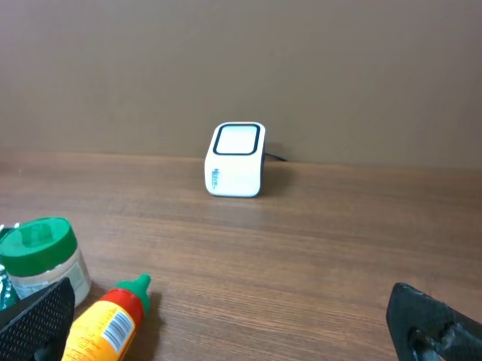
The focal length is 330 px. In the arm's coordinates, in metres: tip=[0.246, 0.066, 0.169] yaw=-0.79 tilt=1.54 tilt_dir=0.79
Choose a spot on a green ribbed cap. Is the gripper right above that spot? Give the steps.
Green ribbed cap: at (38, 245)
Where the gripper would land: below the image
Offset right in the image ≈ -0.187 m
Offset up in the image ≈ 0.170 m
Image right, in the arm's axes = (cos(yaw), sin(yaw)) = (cos(-0.79), sin(-0.79)) = (0.704, -0.710)
Image up, in the arm's axes = (-sin(yaw), cos(yaw)) = (0.710, 0.704)
Move = offset right × image right + offset up × image up = -0.187 × (0.704, -0.710) + 0.170 × (0.710, 0.704) = (-0.011, 0.252) m
New position = tip + move = (0.246, 0.066) + (-0.011, 0.252) = (0.235, 0.318) m
Length of the move = √((-0.011)² + 0.252²) = 0.252 m
Lined up (within 0.02 m)? 0.252 ≥ 0.02, so no
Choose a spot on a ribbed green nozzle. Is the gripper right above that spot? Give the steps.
Ribbed green nozzle: at (137, 286)
Where the gripper would land: below the image
Offset right in the image ≈ -0.103 m
Offset up in the image ≈ 0.165 m
Image right, in the arm's axes = (cos(yaw), sin(yaw)) = (cos(-0.79), sin(-0.79)) = (0.704, -0.710)
Image up, in the arm's axes = (-sin(yaw), cos(yaw)) = (0.710, 0.704)
Move = offset right × image right + offset up × image up = -0.103 × (0.704, -0.710) + 0.165 × (0.710, 0.704) = (0.045, 0.189) m
New position = tip + move = (0.246, 0.066) + (0.045, 0.189) = (0.291, 0.255) m
Length of the move = √(0.045² + 0.189²) = 0.194 m
Lined up (within 0.02 m)? 0.194 ≥ 0.02, so no
